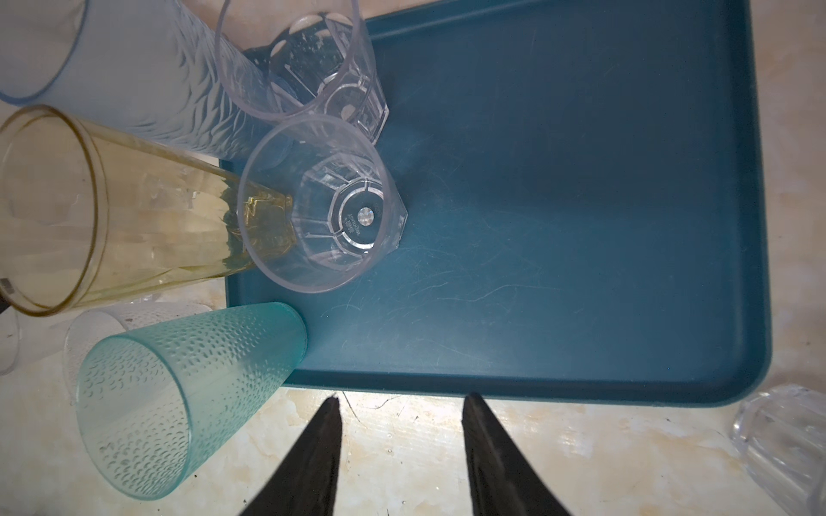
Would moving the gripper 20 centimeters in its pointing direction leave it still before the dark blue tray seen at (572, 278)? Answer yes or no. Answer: No
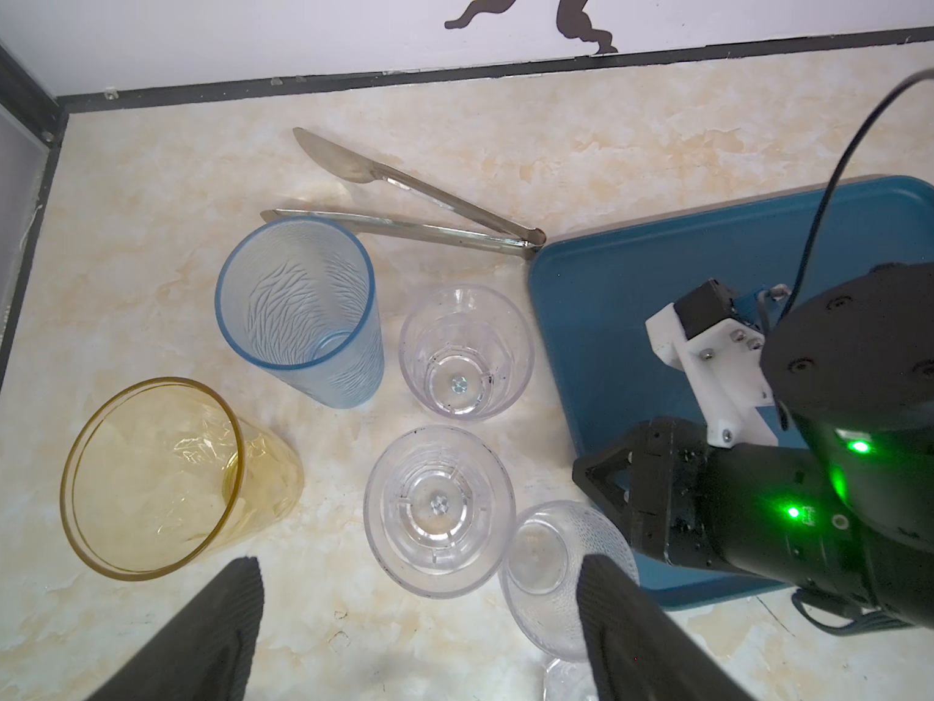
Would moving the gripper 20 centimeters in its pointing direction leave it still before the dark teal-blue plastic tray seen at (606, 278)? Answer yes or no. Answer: Yes
